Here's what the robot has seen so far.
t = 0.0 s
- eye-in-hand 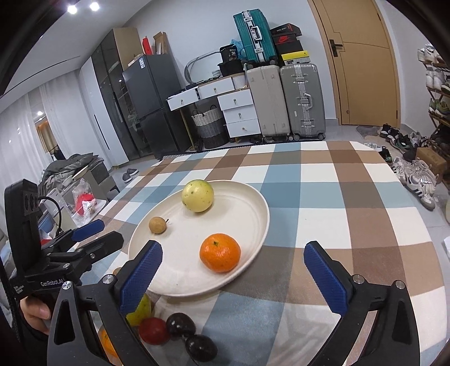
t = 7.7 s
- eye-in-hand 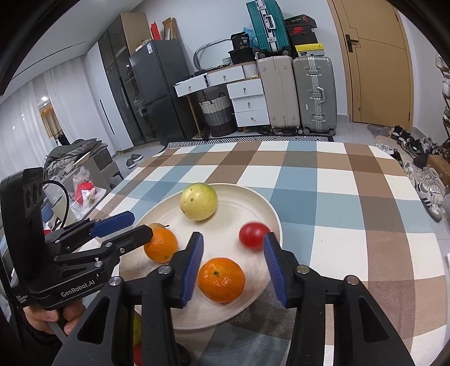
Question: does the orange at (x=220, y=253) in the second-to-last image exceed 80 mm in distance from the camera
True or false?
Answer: true

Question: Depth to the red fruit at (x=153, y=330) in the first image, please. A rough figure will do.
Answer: That's 116 mm.

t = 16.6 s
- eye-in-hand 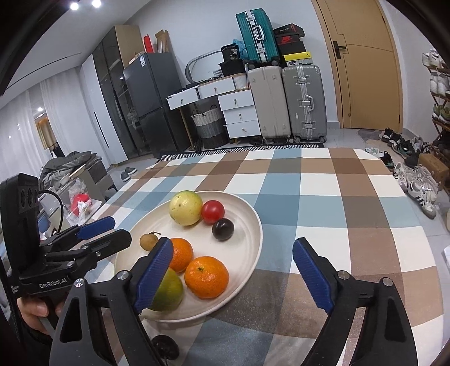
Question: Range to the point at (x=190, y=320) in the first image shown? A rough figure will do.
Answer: That's 131 mm.

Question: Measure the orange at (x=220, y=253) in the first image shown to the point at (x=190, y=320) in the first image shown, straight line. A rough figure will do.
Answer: It's about 78 mm.

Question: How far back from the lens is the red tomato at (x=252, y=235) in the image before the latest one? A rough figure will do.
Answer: 181 mm from the camera.

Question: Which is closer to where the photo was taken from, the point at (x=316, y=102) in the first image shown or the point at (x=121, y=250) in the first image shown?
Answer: That's the point at (x=121, y=250) in the first image shown.

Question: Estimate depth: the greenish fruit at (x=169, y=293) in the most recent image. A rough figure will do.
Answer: Somewhere near 140 mm.

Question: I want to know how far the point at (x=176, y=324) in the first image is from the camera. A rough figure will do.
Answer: The camera is 122 mm from the point at (x=176, y=324) in the first image.

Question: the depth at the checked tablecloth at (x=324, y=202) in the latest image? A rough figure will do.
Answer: The camera is 239 mm from the checked tablecloth at (x=324, y=202) in the latest image.

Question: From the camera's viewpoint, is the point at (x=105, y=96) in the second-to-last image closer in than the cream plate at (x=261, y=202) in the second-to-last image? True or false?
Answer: false

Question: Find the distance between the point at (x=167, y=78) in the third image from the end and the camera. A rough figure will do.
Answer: 2008 mm or so.

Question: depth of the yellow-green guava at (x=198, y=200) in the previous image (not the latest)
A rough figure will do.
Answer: The depth is 225 mm.

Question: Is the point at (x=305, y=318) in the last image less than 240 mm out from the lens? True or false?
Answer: true

